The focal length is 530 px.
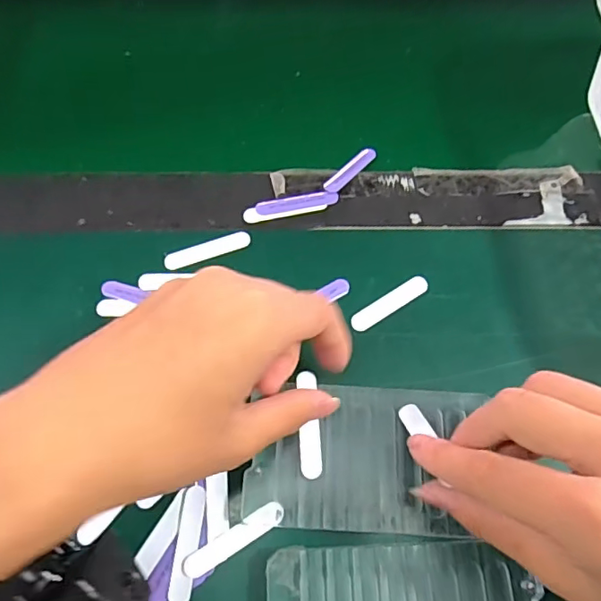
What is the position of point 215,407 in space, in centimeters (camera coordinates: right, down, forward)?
(-3.0, 3.8, 18.8)

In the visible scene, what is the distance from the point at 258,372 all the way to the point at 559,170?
25.9 centimetres

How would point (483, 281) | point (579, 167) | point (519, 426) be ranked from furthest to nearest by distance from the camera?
point (579, 167), point (483, 281), point (519, 426)

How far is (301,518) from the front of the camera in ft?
0.813

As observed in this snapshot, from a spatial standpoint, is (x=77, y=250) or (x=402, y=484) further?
(x=77, y=250)

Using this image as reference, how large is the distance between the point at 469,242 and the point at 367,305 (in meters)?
0.075

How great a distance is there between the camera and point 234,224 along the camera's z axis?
0.320 metres

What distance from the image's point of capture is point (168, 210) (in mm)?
322

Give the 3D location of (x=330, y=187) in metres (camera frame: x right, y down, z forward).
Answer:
(0.019, -0.070, 0.330)

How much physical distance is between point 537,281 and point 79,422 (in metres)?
0.259

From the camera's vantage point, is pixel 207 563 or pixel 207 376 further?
pixel 207 563

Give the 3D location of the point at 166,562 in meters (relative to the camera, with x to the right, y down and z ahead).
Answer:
(-0.062, 0.121, 0.246)

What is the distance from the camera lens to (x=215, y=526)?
0.254 meters

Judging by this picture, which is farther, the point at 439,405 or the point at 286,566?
the point at 439,405

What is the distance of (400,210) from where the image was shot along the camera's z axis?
32.8cm

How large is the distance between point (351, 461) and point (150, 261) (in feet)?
0.521

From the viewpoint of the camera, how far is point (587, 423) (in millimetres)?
183

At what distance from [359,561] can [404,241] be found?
177 millimetres

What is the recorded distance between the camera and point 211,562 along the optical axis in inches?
9.76

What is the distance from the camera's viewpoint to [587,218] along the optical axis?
32.8cm

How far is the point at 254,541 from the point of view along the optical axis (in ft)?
0.825

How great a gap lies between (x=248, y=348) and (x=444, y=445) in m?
0.098

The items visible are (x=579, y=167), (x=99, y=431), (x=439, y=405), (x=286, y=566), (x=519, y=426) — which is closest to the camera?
(x=99, y=431)
